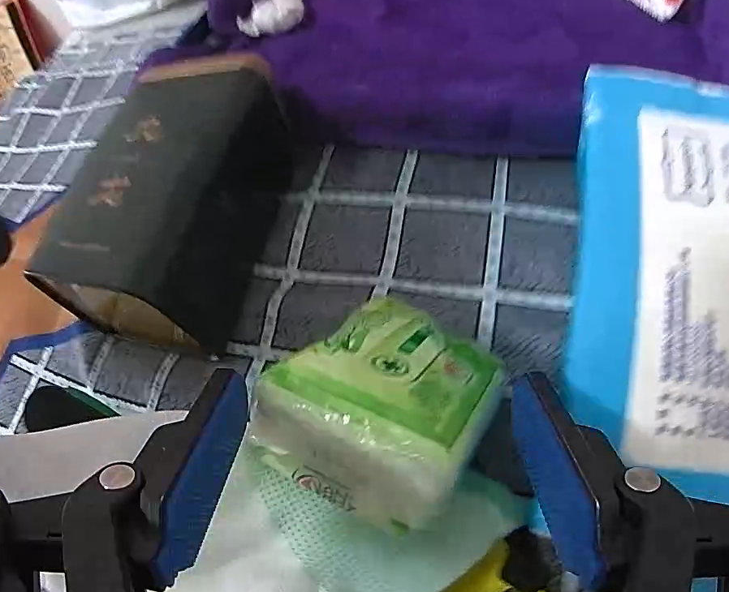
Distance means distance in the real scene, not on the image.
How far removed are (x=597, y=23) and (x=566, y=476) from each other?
0.27 metres

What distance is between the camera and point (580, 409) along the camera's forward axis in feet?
0.36

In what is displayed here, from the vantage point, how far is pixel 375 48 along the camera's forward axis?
0.860ft

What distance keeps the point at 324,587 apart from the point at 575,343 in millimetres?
88

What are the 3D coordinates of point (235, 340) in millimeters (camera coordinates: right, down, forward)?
(-54, 19, 205)

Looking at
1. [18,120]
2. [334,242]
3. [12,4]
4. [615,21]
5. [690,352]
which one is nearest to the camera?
[690,352]

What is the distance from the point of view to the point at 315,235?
22.0 cm

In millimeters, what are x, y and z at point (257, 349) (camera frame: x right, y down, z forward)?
(-43, 22, 201)

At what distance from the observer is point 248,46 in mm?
289

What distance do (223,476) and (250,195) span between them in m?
0.13

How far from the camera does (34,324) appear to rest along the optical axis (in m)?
0.24

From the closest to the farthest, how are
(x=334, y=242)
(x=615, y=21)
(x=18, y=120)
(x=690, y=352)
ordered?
1. (x=690, y=352)
2. (x=334, y=242)
3. (x=615, y=21)
4. (x=18, y=120)

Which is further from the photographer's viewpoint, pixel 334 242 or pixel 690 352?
pixel 334 242

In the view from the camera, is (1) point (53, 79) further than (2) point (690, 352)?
Yes

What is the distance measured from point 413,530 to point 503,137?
0.520 ft

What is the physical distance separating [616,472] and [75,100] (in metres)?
0.42

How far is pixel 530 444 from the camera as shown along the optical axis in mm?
100

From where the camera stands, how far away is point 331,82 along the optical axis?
212 mm

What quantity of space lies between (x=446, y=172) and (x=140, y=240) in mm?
134

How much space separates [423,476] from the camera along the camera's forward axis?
0.353 ft

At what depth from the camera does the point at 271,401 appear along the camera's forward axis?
0.12 meters

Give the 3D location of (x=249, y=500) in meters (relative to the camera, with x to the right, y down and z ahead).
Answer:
(-0.031, 0.055, 0.124)

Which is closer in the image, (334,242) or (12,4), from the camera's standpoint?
(334,242)
